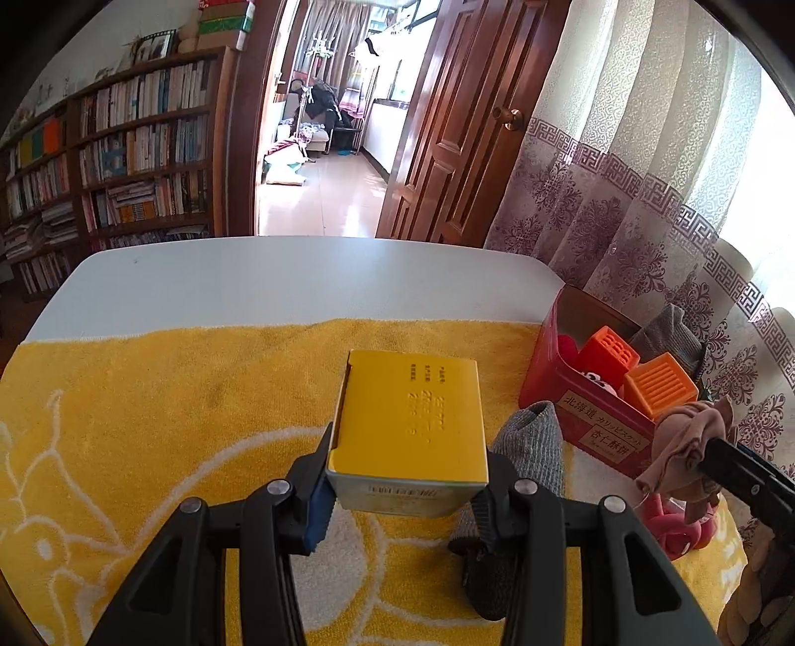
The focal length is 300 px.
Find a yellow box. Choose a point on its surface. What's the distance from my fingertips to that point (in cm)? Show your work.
Where the fingertips would meet: at (401, 428), depth ≈ 13.1 cm
Yellow box: at (410, 422), depth ≈ 8.2 cm
Forward = object depth − fingertip depth = 8.2 − 13.1 = -4.9 cm
Right of the fingertips ≈ 0.2 cm
Down from the fingertips ≈ -1.5 cm
Distance = √(forward² + right² + down²) = √((-4.9)² + 0.2² + (-1.5)²) = 5.1 cm
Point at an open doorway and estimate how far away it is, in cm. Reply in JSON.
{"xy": [323, 148], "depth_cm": 331.5}
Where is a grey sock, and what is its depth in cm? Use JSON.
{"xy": [525, 447], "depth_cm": 14.4}
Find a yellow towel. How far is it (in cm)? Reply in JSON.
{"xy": [149, 407], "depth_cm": 15.1}
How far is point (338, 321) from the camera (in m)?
0.255
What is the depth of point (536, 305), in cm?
37.5
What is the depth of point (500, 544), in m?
0.061
